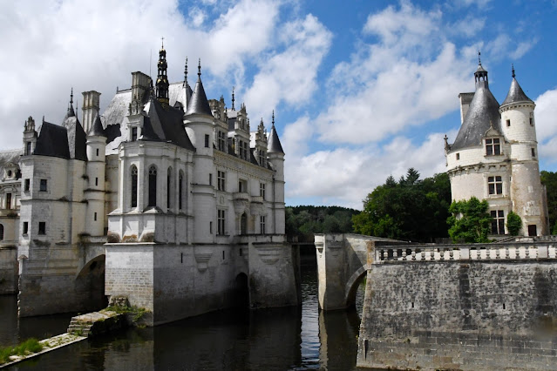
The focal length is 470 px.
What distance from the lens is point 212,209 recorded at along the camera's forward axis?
109ft

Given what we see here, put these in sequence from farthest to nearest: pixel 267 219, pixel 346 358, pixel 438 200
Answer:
pixel 438 200 > pixel 267 219 > pixel 346 358

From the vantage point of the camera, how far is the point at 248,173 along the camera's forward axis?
131 ft

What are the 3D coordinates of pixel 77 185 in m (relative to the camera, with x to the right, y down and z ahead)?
(-14.27, -0.03, 33.47)

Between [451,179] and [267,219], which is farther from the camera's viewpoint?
[267,219]

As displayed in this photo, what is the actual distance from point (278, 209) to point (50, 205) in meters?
19.8

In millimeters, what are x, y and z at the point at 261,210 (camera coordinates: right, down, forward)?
(-1432, 2147, 40812)

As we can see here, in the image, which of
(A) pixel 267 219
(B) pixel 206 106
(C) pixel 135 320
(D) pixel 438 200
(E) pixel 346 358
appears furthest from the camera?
(D) pixel 438 200

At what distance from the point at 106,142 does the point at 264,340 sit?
19.8 m

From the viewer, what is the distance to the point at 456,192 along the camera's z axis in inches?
1352

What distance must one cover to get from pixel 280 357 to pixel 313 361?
168cm

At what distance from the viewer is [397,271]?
63.6 feet

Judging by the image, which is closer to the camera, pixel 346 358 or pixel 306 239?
pixel 346 358

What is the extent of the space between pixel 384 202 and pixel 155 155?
26.2 metres

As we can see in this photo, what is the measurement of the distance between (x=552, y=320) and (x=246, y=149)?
92.1 ft

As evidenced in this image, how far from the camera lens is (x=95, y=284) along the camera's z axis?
34.8 m

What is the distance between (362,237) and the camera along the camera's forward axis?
3130cm

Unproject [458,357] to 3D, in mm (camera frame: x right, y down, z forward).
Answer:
(6459, 6193, 16984)

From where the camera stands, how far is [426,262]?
62.6 feet

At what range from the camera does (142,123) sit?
29.1 metres

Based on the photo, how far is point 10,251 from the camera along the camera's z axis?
145 ft

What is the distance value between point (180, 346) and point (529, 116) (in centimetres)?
2638

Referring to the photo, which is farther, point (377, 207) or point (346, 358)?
point (377, 207)
